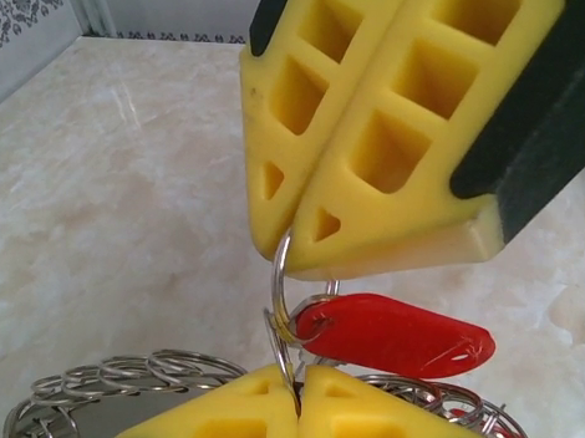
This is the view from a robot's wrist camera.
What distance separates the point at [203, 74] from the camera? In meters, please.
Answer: 0.606 meters
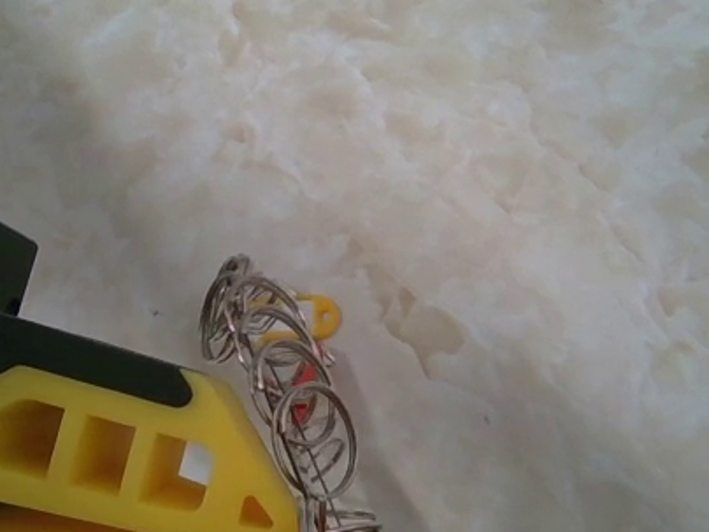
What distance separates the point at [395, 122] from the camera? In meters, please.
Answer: 0.375 meters
